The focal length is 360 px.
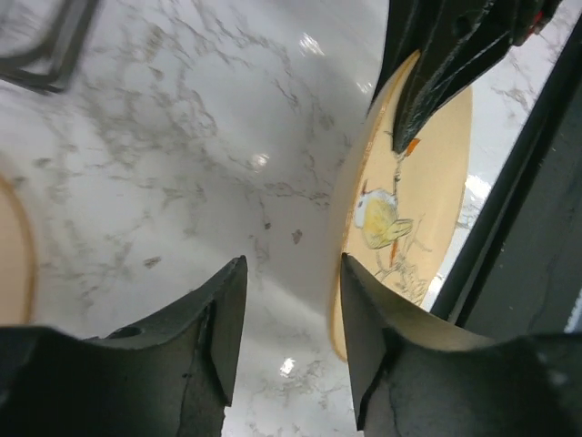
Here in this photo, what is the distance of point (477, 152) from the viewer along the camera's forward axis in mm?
332

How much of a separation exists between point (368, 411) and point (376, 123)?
0.117m

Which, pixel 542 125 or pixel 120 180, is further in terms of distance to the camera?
pixel 542 125

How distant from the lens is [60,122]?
0.729 feet

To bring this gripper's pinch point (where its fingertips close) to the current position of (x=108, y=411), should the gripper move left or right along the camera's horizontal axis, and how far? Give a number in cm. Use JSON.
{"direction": "left", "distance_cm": 2.4}

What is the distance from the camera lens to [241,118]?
260 millimetres

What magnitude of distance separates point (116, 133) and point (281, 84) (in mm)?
122

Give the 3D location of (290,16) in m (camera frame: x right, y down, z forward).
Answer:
(-0.004, -0.156, 0.273)

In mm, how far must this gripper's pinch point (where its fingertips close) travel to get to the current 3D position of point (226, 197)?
122

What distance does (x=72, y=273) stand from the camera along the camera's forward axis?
8.78 inches

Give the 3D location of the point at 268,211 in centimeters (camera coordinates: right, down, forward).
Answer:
(-2.0, -0.6, 26.5)

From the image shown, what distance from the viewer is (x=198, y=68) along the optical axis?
0.250m

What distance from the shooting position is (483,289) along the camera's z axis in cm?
32.9

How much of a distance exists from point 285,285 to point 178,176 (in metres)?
0.110

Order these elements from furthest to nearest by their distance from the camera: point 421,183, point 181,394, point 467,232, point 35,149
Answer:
point 467,232 → point 421,183 → point 35,149 → point 181,394

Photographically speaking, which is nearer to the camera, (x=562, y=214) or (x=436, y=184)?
(x=436, y=184)

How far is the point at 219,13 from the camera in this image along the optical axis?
25.5 cm

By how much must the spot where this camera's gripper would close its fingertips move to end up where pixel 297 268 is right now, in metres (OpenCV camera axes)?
(0.003, 0.018, 0.123)

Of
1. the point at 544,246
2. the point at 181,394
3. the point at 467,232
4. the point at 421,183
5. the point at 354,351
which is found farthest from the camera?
the point at 544,246

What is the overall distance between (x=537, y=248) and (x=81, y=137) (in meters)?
0.404

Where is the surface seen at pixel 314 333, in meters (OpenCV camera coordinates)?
(0.014, 0.088, 0.275)

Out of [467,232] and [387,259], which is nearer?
[387,259]

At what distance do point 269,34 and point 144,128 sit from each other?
0.118m

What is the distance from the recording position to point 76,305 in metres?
0.223

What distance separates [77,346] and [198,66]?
0.247 m

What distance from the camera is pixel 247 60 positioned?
262 mm

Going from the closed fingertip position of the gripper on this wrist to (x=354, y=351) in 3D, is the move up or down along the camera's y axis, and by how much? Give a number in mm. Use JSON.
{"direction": "down", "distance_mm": 23}
